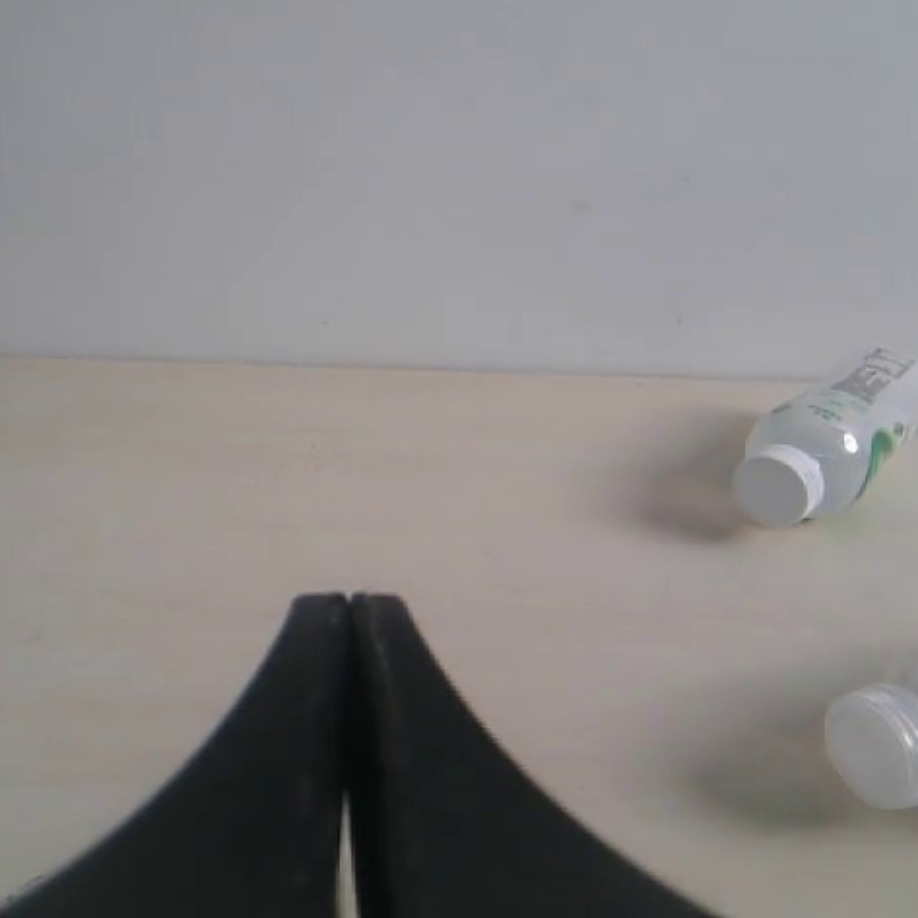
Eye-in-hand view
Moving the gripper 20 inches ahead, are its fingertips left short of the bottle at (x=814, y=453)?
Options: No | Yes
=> No
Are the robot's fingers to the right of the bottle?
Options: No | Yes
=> No
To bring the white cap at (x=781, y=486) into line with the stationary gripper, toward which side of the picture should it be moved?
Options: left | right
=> left
